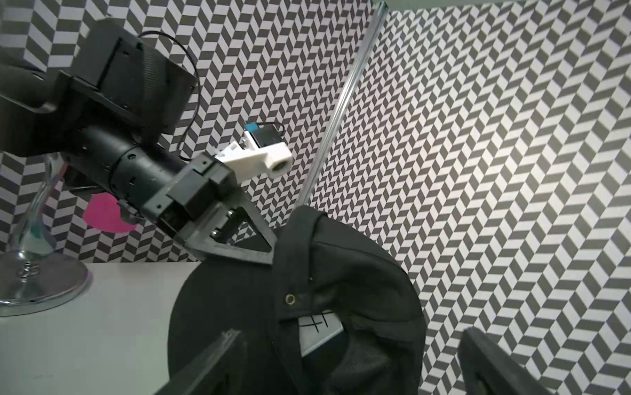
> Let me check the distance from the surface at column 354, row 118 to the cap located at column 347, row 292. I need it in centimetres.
67.2 cm.
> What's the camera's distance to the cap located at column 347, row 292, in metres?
0.188 m.
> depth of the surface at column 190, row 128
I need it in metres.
0.605 m.
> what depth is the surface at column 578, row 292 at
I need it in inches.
14.2 in.
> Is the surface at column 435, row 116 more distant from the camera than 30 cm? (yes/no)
Yes.
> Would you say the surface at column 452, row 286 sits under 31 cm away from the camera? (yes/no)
No.
